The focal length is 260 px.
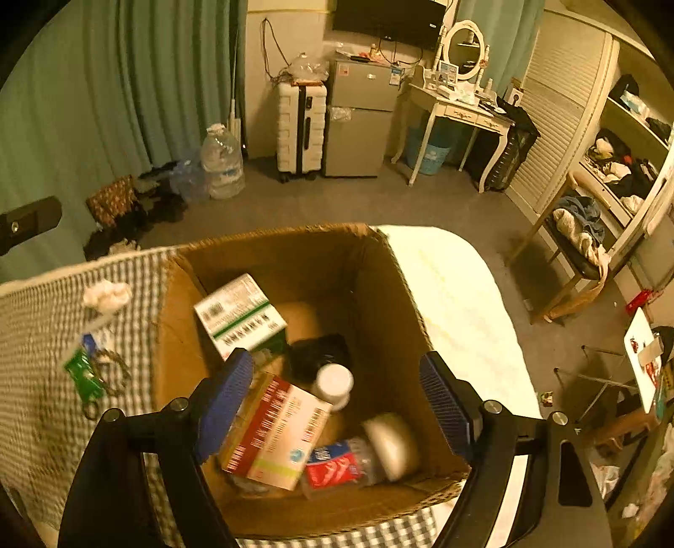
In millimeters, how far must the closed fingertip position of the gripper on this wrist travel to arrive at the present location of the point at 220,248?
200

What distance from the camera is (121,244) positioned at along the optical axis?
1045 mm

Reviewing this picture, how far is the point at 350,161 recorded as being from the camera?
152.8cm

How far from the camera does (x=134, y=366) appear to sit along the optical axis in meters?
0.292

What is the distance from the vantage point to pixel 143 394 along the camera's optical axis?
273 millimetres

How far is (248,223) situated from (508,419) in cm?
142.4

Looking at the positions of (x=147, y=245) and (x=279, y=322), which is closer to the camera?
(x=279, y=322)

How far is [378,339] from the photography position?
30.9cm

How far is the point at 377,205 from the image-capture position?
1485 millimetres

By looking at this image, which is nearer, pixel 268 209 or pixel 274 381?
pixel 274 381

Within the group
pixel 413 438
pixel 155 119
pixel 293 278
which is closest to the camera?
pixel 413 438

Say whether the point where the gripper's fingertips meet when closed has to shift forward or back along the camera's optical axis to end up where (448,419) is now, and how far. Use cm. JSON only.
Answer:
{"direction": "back", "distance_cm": 5.2}

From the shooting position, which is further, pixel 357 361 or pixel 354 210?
pixel 354 210

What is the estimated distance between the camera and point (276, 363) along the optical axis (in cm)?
32.6

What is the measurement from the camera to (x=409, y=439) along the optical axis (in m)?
0.229

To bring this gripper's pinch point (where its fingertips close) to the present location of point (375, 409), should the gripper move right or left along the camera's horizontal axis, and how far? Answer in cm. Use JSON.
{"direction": "right", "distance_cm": 4.9}

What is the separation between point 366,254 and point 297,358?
0.522ft

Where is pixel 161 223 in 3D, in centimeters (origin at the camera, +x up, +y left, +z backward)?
(33.7, 101.9, -122.8)

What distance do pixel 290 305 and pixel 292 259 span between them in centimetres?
9.7

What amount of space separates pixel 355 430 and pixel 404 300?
0.180 meters

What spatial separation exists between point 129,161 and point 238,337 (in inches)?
61.01

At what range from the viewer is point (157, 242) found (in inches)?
45.04

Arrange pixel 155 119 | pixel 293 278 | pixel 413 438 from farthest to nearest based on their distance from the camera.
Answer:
pixel 155 119, pixel 293 278, pixel 413 438

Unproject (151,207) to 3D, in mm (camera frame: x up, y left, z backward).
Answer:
(460, 1161, -1265)

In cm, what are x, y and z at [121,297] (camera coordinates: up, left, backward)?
(-2.8, 37.1, -33.0)

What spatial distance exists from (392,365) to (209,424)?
238mm

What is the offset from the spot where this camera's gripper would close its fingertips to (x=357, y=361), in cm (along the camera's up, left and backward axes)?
(-7.4, -2.8, -21.2)
